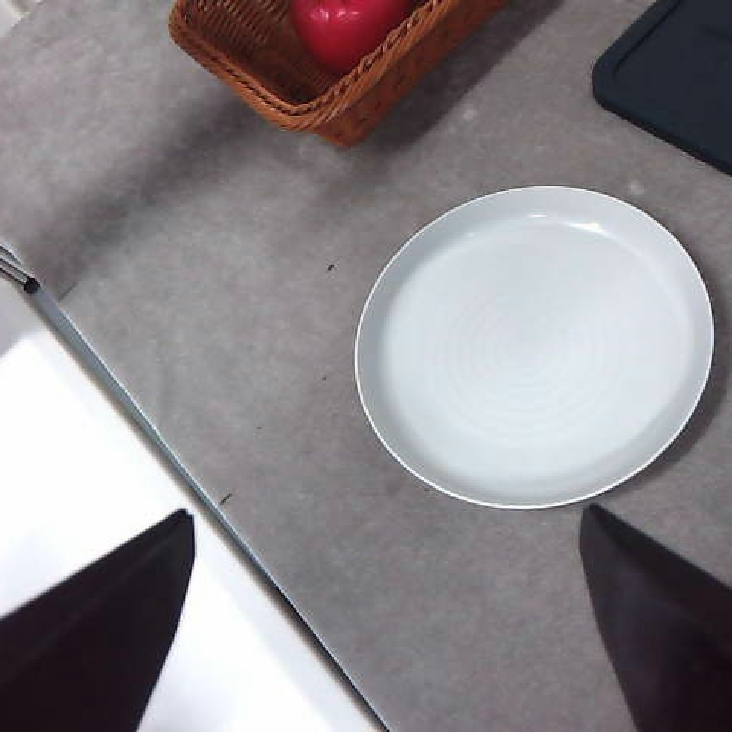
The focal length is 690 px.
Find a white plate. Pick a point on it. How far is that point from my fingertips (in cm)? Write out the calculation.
Where the fingertips would meet: at (392, 529), depth ≈ 12.3 cm
White plate: at (536, 348), depth ≈ 37.2 cm
Forward = object depth − fingertip depth = 37.2 − 12.3 = 24.9 cm
Right of the fingertips ≈ 8.0 cm
Down from the fingertips ≈ -3.8 cm
Distance = √(forward² + right² + down²) = √(24.9² + 8.0² + (-3.8)²) = 26.4 cm
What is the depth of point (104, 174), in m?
0.56
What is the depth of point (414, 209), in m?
0.44
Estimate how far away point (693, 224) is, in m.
0.37
